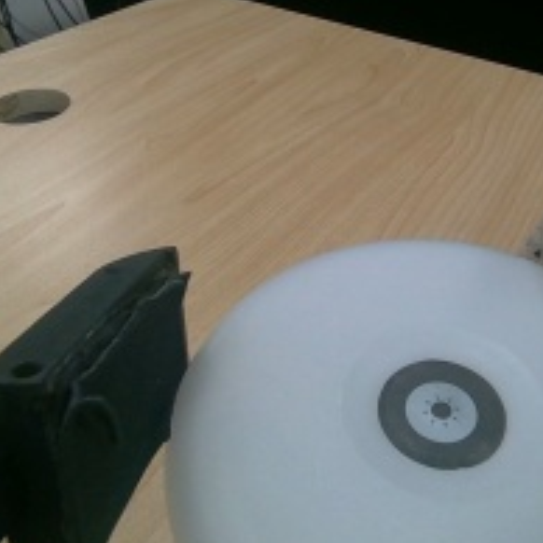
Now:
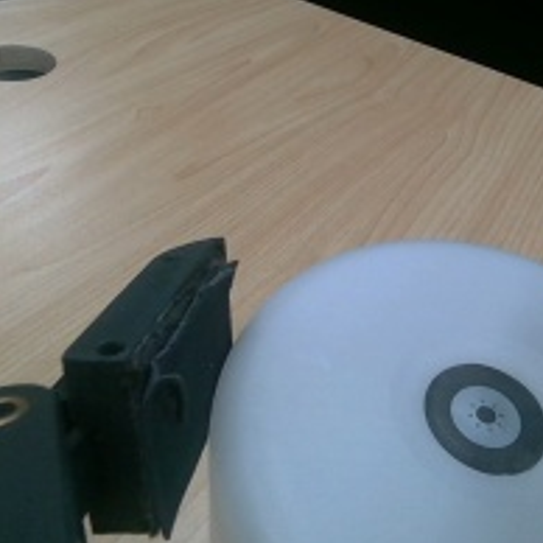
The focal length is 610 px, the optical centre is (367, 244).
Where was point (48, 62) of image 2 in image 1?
[63, 102]
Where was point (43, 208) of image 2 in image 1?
[58, 243]
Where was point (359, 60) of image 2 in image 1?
[365, 68]
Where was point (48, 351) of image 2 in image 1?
hidden
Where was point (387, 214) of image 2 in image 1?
[395, 220]
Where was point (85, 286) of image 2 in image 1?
hidden
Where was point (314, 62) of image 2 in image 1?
[320, 76]
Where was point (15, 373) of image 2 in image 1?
hidden
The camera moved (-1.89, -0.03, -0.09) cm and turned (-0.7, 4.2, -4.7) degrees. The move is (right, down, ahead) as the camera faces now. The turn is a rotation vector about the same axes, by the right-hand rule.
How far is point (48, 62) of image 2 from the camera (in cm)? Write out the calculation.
Match in image 1: (63, 102)
Lens distortion: small
Corrected for the turn = (63, 102) rotated by (0.7, -4.2, 4.7) degrees = (18, 61)
Disparity in x = 18 - 48 = -30 px
Pixels from centre = 18 - 367 = -349 px
Depth = (focal length × move right - pixels from centre × move ahead) / disparity = (610 × (-1.89) - (-349) × (-0.09)) / (-30) = (-1152.9 - 31.41) / (-30) = -1184.31 / (-30) = 39.5 cm
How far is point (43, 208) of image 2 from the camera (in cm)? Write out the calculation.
Match in image 1: (58, 243)
Lens distortion: small
Corrected for the turn = (58, 243) rotated by (0.7, -4.2, 4.7) degrees = (1, 207)
Disparity in x = 1 - 43 = -42 px
Pixels from centre = 1 - 367 = -366 px
Depth = (focal length × move right - pixels from centre × move ahead) / disparity = (610 × (-1.89) - (-366) × (-0.09)) / (-42) = (-1152.9 - 32.94) / (-42) = -1185.84 / (-42) = 28.2 cm
